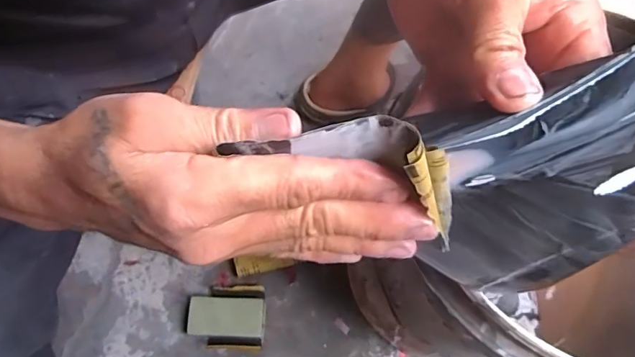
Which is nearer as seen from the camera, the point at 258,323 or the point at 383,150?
the point at 383,150

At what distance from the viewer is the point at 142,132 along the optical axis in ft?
0.585

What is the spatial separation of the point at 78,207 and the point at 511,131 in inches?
7.29

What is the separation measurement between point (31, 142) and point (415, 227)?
0.560ft

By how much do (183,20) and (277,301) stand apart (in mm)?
400

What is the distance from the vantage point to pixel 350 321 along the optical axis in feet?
2.100

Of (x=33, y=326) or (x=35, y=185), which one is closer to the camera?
(x=35, y=185)

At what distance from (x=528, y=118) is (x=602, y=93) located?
2.7cm

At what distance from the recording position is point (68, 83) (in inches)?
14.62

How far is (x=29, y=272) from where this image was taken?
1.071ft

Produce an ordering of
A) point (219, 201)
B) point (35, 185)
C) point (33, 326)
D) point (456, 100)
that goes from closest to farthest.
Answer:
point (219, 201)
point (35, 185)
point (456, 100)
point (33, 326)

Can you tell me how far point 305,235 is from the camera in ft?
0.649

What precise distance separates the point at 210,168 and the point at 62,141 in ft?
0.234

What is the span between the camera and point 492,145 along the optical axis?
0.189m

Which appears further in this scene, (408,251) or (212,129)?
(408,251)

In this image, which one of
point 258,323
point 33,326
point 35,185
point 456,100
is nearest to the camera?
point 35,185

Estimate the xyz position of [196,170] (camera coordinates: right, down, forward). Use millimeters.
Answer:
(-46, -3, 174)

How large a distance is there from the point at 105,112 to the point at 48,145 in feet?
0.106

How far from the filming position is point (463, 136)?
0.196 metres

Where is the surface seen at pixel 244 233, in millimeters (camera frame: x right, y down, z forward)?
(-31, 23, 193)

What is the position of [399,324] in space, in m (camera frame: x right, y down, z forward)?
(0.090, 0.160, 0.502)

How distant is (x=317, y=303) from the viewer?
0.652m

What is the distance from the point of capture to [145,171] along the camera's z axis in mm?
173
